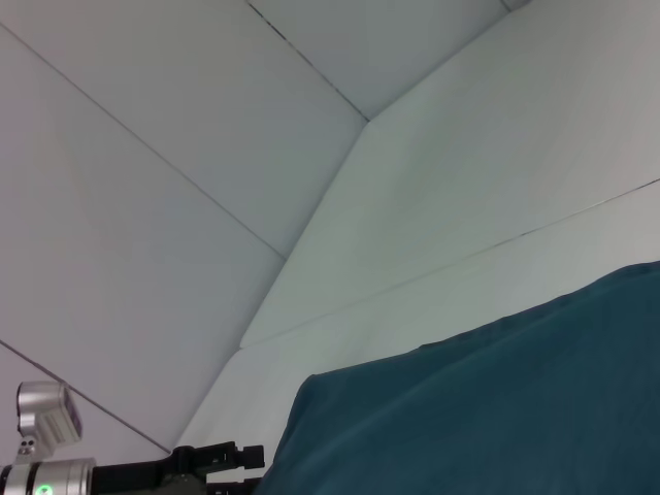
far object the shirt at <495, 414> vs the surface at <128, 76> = The surface at <128, 76>.
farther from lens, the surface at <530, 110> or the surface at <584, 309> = The surface at <530, 110>.
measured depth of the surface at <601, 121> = 22.6 inches.
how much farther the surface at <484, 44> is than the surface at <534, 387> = 24.9 inches.
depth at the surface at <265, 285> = 43.3 inches.
